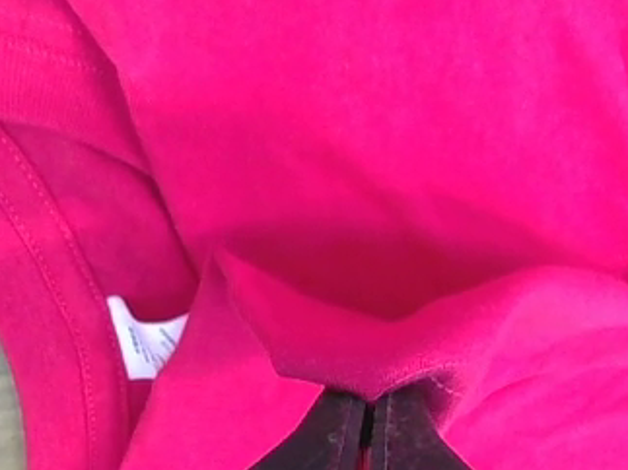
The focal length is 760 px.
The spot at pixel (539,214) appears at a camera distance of 9.7 in.
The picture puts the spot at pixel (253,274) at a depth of 8.4 in.
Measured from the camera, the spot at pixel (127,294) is 8.4 in away.
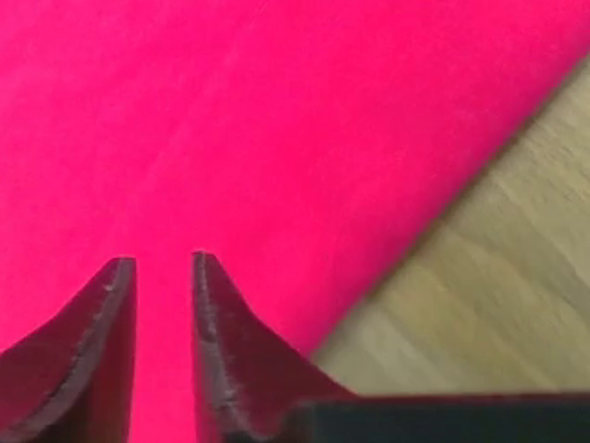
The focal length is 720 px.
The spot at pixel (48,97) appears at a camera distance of 9.8 in.
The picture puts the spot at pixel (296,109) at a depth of 8.5 in.
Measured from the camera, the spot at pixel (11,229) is 10.2 in away.
